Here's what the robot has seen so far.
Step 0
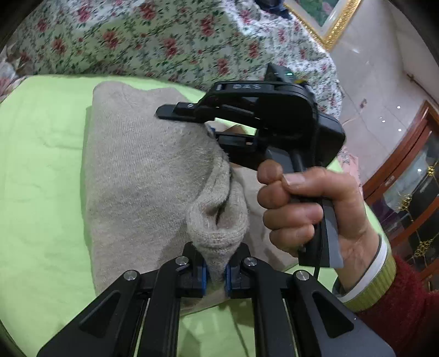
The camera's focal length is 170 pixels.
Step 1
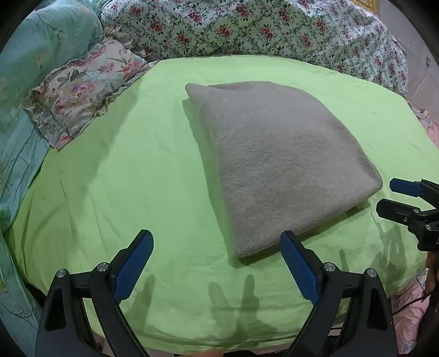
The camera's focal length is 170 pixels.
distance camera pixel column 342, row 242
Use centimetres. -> 16.5 centimetres
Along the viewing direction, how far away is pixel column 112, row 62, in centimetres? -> 35.1 centimetres
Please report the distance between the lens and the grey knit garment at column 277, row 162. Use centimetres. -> 17.8 centimetres
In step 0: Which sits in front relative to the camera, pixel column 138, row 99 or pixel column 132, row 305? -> pixel column 132, row 305
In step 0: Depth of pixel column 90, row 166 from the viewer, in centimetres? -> 12.6 centimetres
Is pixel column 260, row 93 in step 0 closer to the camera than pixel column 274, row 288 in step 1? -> yes
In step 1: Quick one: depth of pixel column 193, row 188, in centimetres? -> 22.2 centimetres
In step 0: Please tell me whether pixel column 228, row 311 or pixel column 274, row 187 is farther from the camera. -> pixel column 228, row 311
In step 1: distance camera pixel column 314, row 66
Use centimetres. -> 43.8 centimetres
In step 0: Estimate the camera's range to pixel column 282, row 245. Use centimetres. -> 11.8 centimetres
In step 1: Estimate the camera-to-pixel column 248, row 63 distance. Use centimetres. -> 42.6 centimetres
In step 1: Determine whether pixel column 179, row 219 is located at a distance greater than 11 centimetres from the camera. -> yes
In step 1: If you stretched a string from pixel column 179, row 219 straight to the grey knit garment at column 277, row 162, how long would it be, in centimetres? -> 13.1 centimetres
